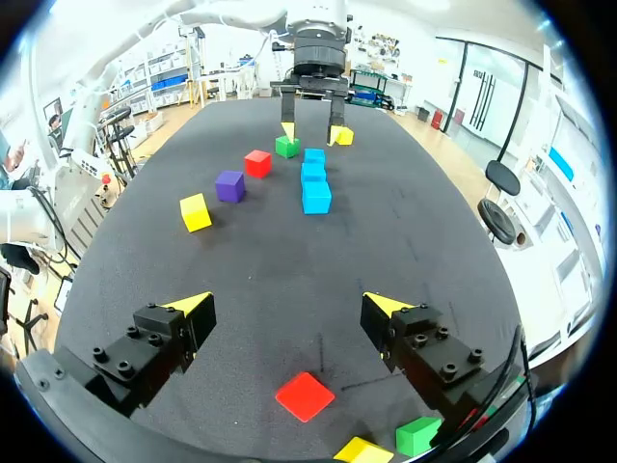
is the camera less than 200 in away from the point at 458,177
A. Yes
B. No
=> A
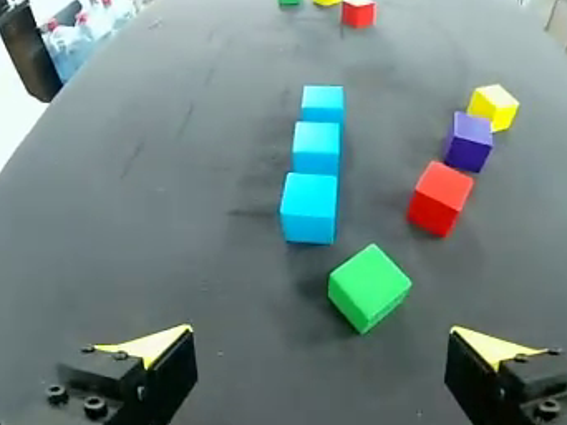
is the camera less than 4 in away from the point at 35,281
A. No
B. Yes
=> A
